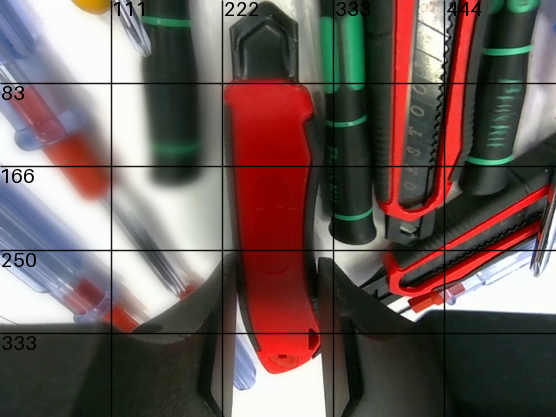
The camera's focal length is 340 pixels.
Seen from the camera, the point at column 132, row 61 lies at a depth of 102 mm.
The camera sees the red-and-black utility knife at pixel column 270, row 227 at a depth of 122 mm.
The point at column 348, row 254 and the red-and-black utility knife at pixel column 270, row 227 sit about 50 mm from each other.
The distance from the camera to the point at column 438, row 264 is 142 mm.
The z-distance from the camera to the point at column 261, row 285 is 135 mm.
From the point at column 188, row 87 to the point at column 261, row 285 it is 77 mm.
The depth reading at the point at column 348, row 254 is 156 mm.
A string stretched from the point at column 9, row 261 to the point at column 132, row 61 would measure 89 mm.
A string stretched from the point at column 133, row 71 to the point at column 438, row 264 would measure 134 mm.
